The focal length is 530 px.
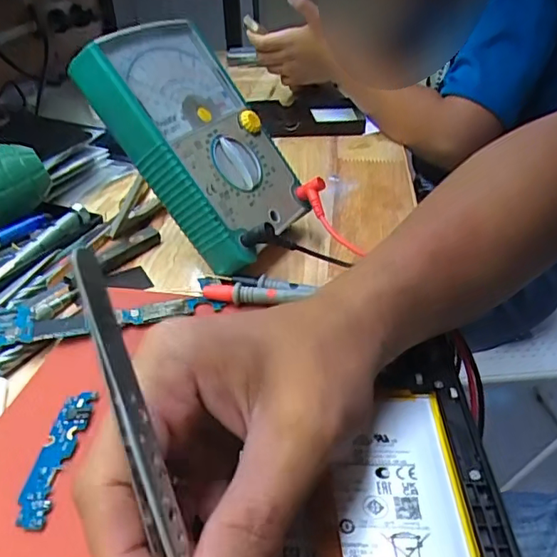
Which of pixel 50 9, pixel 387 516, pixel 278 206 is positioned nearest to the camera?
pixel 387 516

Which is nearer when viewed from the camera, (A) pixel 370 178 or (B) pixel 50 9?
(A) pixel 370 178

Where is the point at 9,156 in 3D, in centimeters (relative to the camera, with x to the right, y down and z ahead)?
(-20.3, -9.2, 39.9)

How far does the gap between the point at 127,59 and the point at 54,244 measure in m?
0.142

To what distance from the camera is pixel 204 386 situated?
0.162m

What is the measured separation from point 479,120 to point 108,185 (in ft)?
1.320

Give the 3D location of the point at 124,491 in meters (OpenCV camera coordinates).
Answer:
(-0.042, 0.058, 0.144)

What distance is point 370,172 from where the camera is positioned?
1.764ft

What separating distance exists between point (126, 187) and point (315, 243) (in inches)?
8.61

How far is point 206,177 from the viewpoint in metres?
0.342

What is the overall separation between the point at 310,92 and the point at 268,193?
0.404 metres

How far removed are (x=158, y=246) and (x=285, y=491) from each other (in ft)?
0.947

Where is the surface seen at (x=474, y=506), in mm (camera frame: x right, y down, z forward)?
(79, 92, 212)

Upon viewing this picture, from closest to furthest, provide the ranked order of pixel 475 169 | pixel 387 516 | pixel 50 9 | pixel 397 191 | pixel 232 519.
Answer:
pixel 232 519, pixel 387 516, pixel 475 169, pixel 397 191, pixel 50 9

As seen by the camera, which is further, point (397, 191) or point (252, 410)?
point (397, 191)

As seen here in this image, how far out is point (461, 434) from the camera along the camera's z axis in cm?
24.0

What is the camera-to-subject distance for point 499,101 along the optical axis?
58.4 centimetres

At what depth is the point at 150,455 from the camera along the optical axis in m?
0.145

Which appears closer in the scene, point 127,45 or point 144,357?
point 144,357

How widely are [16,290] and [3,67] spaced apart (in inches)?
19.65

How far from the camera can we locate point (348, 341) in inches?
7.50

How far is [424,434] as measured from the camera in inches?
9.48

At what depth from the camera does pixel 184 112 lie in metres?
0.351
